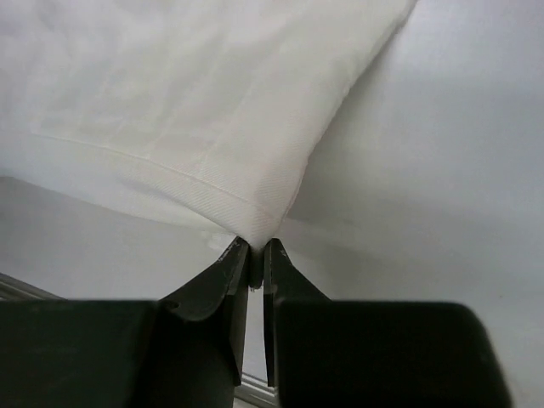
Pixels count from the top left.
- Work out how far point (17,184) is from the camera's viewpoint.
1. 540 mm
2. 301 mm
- 2
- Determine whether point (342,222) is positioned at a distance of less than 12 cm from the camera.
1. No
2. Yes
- 1
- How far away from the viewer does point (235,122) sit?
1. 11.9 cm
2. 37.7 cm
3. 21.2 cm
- 3
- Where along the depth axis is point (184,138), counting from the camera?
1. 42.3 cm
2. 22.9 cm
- 2
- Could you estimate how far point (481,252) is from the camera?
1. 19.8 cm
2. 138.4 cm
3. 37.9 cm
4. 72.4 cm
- 1
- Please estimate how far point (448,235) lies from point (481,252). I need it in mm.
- 21 mm
